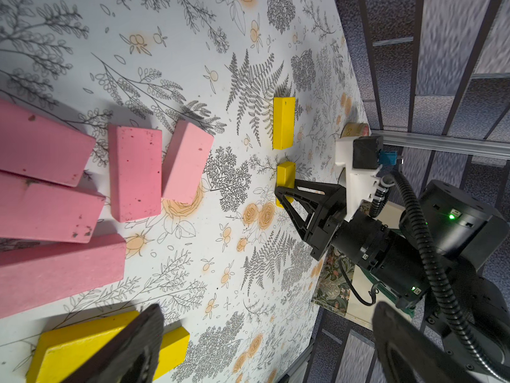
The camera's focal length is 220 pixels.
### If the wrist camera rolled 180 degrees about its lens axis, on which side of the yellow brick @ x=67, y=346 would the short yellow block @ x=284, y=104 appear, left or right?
left

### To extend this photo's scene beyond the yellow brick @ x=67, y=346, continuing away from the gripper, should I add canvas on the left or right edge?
left

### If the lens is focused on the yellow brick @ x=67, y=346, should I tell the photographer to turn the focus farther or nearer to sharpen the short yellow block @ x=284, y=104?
farther

